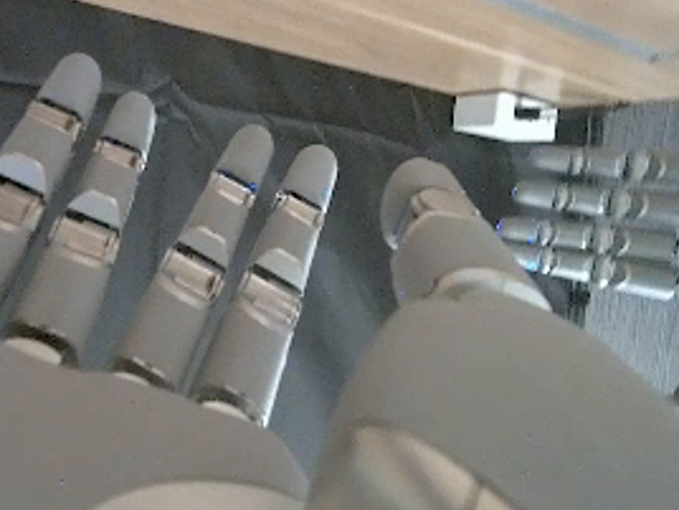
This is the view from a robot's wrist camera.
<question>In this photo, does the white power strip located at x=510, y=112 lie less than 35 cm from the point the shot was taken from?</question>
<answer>No.</answer>
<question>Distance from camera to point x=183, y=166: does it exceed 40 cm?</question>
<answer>Yes.</answer>
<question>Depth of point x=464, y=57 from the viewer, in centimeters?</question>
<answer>~63.0 cm.</answer>
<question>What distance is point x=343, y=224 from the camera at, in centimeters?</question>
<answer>~77.3 cm.</answer>
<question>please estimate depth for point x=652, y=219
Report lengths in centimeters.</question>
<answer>~39.2 cm.</answer>
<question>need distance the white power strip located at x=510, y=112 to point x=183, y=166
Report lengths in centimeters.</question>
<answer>~44.2 cm.</answer>
